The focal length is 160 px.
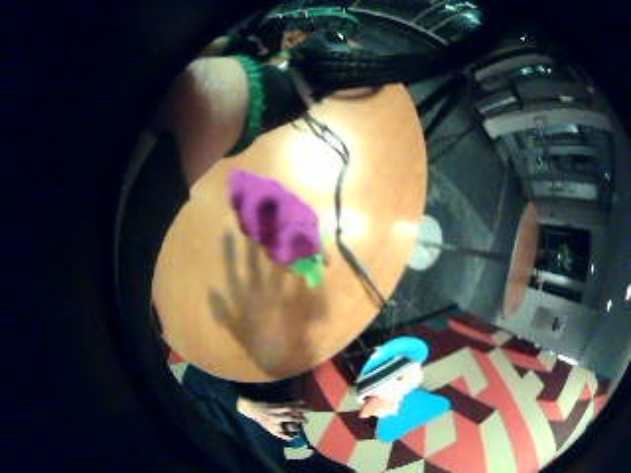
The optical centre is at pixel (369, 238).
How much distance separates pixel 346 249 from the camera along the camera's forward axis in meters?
0.22

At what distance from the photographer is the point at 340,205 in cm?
21.7
